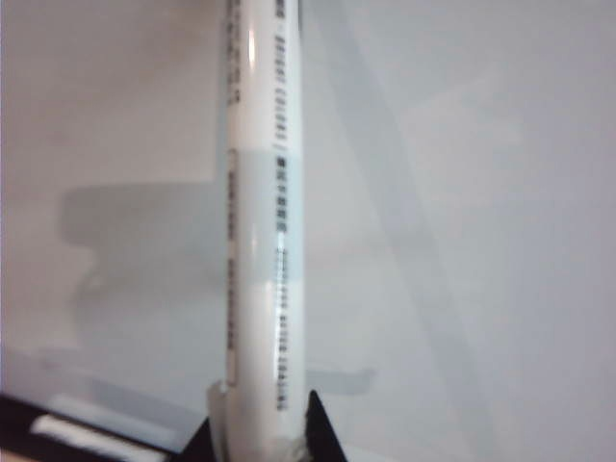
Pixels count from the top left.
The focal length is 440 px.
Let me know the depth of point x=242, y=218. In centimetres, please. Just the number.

8.9

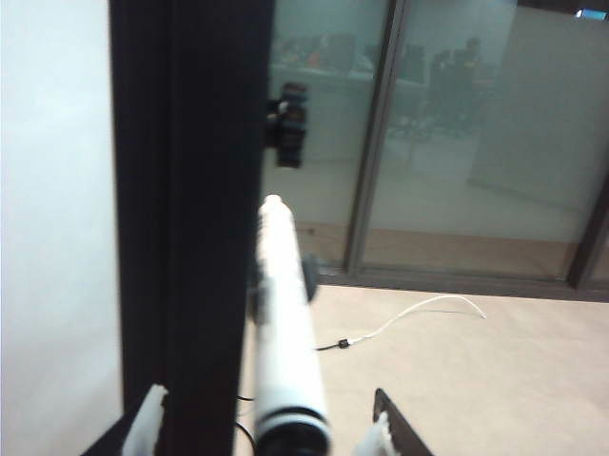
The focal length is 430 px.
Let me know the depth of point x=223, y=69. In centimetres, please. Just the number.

9.4

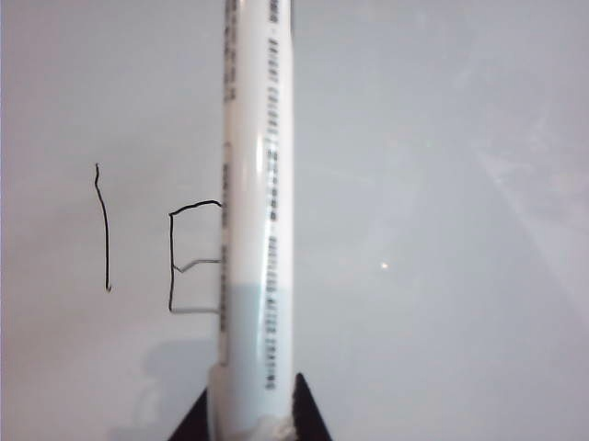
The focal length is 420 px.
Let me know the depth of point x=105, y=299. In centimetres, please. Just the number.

39.6

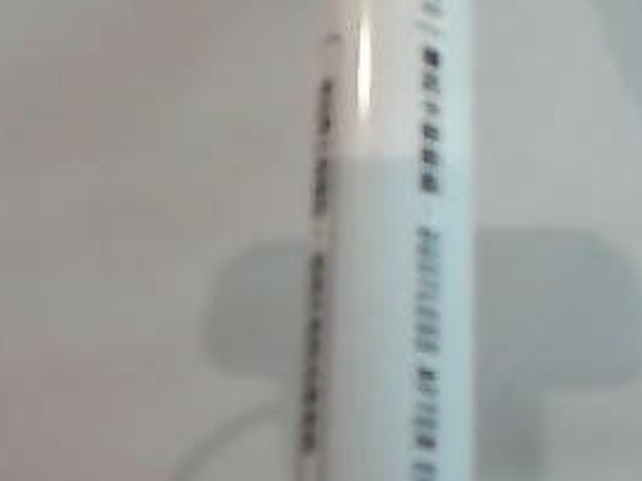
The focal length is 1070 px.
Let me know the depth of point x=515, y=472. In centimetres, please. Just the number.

20.7

